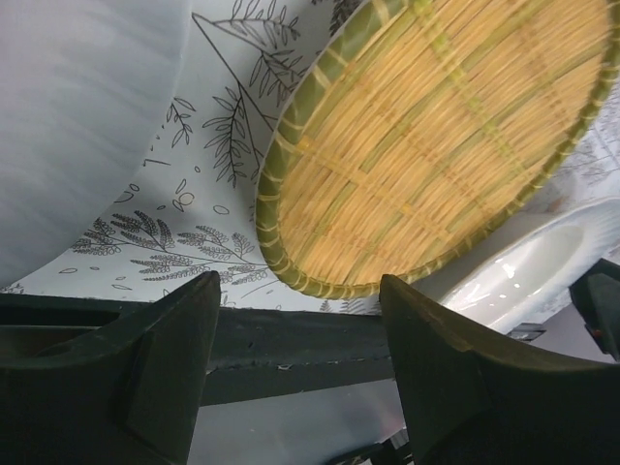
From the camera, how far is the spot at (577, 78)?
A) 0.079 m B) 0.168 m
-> B) 0.168 m
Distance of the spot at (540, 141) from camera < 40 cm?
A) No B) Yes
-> B) Yes
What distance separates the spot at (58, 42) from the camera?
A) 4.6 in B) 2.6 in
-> B) 2.6 in
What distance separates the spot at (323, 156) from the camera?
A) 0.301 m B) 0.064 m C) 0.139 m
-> C) 0.139 m
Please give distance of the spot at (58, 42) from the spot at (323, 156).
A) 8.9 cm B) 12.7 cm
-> A) 8.9 cm
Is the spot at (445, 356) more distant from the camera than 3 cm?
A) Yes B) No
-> A) Yes
